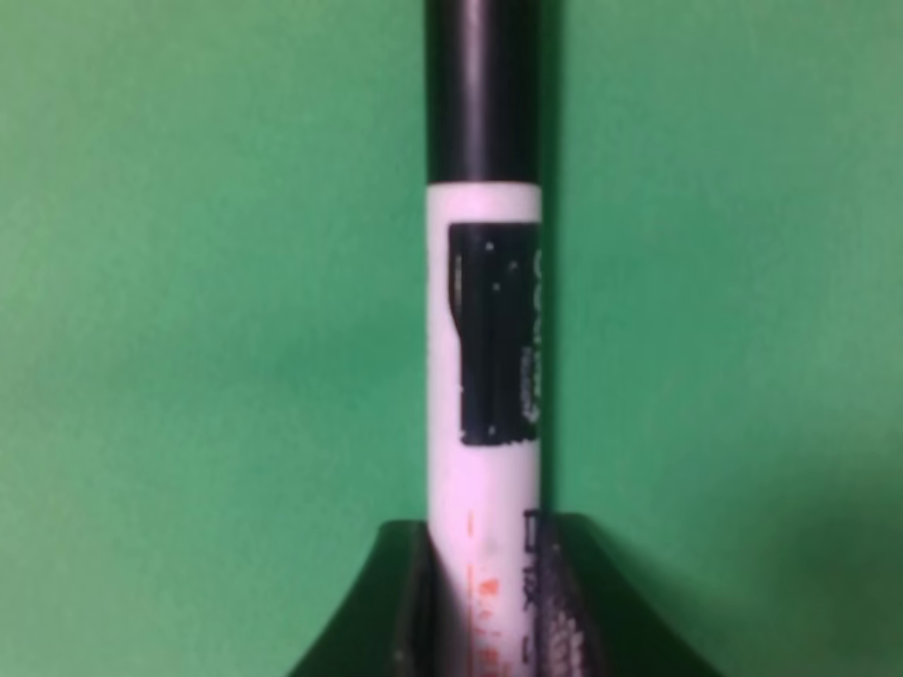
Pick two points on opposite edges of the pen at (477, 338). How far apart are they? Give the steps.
Physical size ≈ 1.4 cm
Endpoints: (428, 338), (541, 338)
Size in the image = 541 − 428 = 113 px
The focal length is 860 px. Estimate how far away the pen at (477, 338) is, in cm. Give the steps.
Distance from the camera = focal length × physical size / size in the image = 860 × 1.4 / 113 = 10.7 cm
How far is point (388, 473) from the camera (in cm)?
12.3
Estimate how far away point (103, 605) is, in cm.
12.4
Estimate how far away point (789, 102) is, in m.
0.120
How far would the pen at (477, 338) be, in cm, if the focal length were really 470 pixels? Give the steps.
Distance from the camera = focal length × physical size / size in the image = 470 × 1.4 / 113 = 5.8 cm
